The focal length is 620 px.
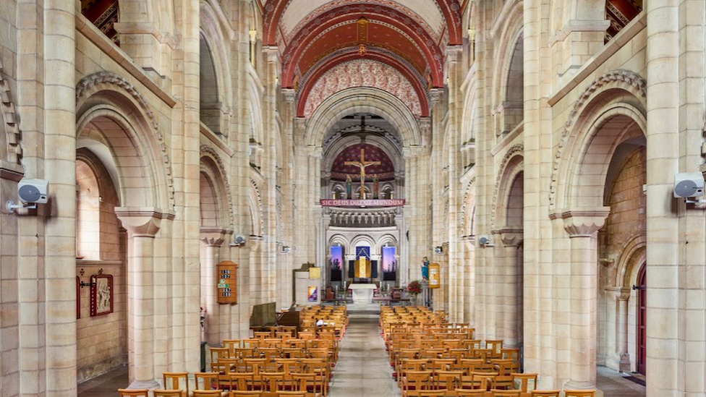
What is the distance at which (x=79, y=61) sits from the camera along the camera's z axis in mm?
9047

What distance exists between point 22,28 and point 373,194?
46765 mm

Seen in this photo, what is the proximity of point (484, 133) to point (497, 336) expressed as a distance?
6185 mm

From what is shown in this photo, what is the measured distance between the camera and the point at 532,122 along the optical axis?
519 inches

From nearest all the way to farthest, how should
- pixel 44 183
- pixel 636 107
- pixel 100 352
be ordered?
pixel 44 183 < pixel 636 107 < pixel 100 352

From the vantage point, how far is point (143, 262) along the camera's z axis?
40.0 feet

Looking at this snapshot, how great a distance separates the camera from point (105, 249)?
16.5m

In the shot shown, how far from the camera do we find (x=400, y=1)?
31.8m

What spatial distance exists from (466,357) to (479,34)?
33.9 feet

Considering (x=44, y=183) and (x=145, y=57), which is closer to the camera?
(x=44, y=183)

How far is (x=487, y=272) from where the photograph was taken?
1864cm

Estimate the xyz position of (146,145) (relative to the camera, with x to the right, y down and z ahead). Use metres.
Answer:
(-3.98, -1.02, 11.98)

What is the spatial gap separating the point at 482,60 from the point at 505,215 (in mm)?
5185

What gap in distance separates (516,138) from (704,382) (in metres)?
9.40

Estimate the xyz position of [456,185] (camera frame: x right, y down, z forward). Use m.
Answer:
(4.17, -0.52, 24.97)

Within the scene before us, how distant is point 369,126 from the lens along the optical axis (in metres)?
49.9

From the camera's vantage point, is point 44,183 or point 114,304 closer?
point 44,183

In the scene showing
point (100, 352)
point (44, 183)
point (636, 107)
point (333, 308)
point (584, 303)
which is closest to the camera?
point (44, 183)

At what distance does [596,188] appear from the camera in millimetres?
11773

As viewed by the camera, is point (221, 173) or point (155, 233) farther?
point (221, 173)

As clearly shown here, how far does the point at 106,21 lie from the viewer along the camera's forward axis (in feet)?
44.8

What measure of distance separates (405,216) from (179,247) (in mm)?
32293

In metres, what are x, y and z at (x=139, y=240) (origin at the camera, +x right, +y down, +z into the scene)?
(-4.18, 0.82, 12.15)
